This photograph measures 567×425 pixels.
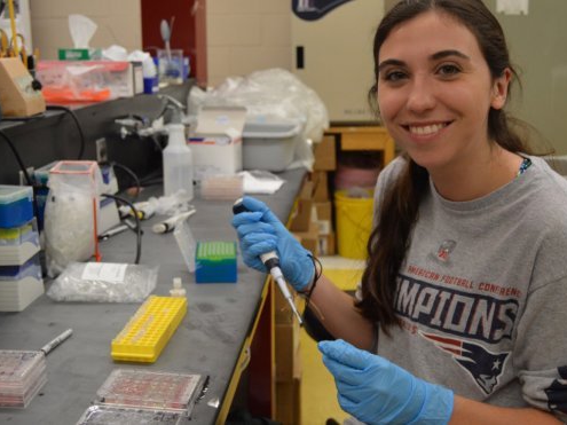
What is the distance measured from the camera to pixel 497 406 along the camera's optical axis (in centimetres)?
113

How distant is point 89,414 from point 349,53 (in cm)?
309

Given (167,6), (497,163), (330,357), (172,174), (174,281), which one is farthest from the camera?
(167,6)

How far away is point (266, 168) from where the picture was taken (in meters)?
2.59

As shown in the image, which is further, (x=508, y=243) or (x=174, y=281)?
(x=174, y=281)

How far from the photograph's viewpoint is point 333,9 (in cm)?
367

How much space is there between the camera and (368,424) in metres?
1.05

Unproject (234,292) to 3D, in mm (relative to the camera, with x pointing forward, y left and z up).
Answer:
(1413, 103, -167)

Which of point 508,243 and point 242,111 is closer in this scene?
point 508,243

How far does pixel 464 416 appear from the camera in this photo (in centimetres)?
103

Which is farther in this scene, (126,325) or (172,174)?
(172,174)

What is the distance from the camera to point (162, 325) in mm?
1170

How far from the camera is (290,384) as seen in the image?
2188 mm

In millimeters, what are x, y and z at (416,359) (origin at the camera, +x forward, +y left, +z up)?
(1219, -239, -263)

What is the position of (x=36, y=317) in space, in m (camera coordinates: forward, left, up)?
(1.27, 0.46, -0.20)

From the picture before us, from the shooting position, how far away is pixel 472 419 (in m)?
1.03

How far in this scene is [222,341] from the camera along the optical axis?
1173 mm

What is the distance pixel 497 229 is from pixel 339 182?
289 cm

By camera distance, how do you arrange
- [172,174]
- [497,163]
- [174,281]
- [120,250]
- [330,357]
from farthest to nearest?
[172,174], [120,250], [174,281], [497,163], [330,357]

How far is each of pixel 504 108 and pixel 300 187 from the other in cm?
126

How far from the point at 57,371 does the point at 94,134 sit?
44.6 inches

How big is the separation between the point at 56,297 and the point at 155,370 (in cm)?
39

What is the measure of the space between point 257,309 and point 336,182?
2723 mm
